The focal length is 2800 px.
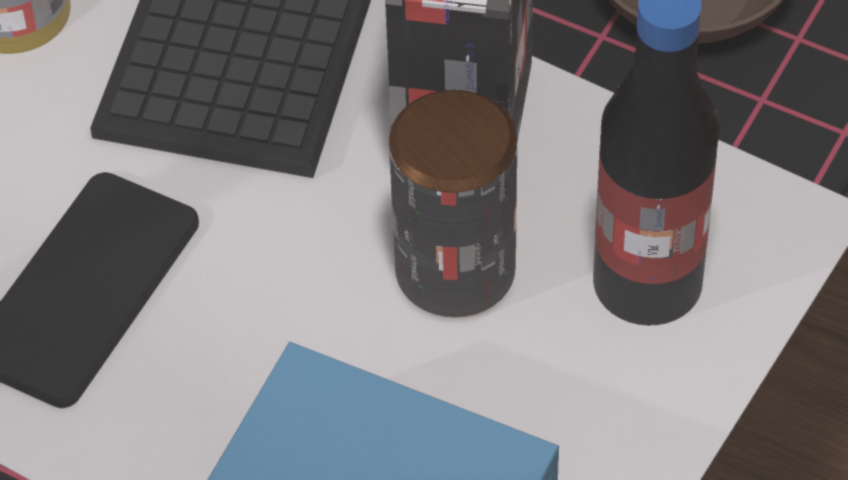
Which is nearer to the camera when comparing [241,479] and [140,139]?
[241,479]

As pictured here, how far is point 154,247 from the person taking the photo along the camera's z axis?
1.536 meters

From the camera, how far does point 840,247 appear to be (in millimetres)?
1537

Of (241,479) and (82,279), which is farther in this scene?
(82,279)

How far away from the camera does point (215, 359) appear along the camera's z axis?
59.13 inches

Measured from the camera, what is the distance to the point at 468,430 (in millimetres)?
1393

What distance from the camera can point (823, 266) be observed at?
152.9cm

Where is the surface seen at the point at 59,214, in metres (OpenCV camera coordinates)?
(-0.203, -0.014, 1.560)

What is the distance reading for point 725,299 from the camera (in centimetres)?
151.8

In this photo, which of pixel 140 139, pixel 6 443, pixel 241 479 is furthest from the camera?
pixel 140 139

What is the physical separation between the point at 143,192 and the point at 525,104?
8.81 inches

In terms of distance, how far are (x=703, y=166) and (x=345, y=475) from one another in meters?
0.237

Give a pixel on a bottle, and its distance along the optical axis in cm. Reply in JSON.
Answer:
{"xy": [656, 173], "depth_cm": 139.8}

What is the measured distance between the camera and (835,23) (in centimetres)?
163.0

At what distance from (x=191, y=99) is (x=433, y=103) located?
0.195 meters

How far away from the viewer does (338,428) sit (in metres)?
1.395

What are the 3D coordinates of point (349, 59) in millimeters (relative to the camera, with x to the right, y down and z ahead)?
(-43, -104, 1610)

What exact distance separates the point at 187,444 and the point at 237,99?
21.9cm
